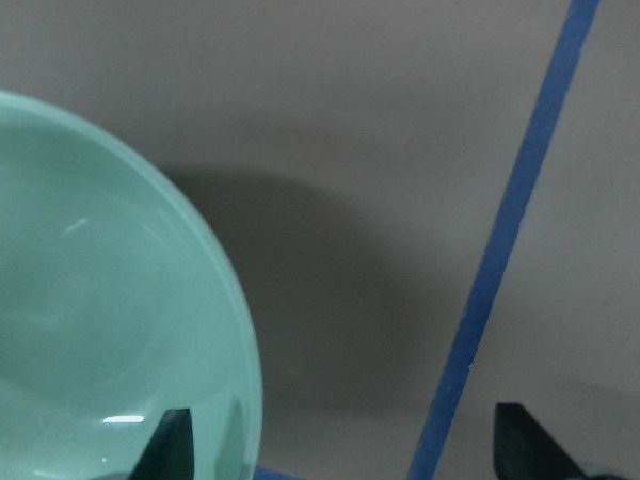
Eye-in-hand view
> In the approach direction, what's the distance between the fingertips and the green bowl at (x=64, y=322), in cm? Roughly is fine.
Around 2 centimeters forward.
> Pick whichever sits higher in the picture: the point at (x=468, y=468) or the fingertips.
The fingertips are higher in the picture.
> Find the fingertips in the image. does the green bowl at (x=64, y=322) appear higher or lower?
In the image, the green bowl at (x=64, y=322) appears higher than the fingertips.
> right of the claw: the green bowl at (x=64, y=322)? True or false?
False.
